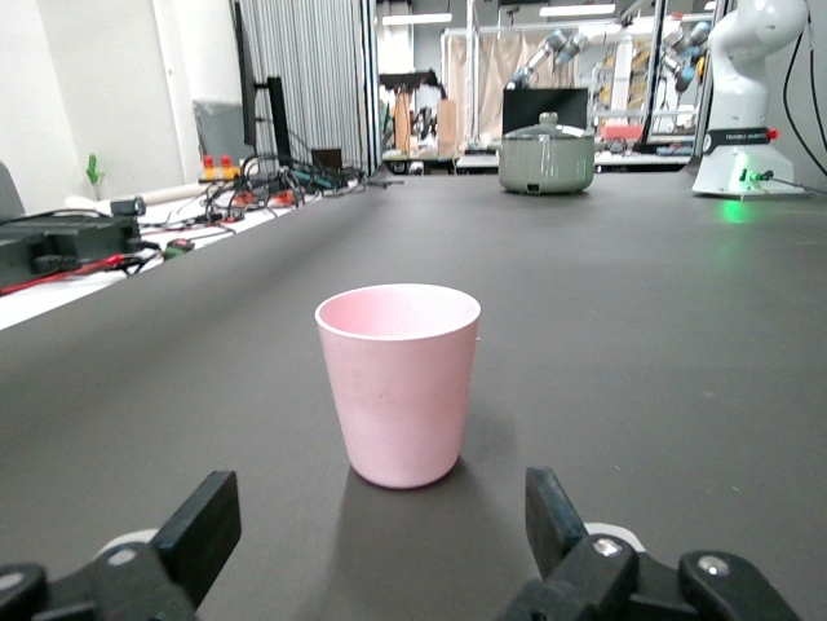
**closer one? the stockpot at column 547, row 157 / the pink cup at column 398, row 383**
The pink cup.

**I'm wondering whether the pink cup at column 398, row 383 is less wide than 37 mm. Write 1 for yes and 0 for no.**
0

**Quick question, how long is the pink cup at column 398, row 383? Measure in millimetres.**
Roughly 101 mm.

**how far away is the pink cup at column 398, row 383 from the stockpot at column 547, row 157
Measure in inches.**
Roughly 45.1 in.

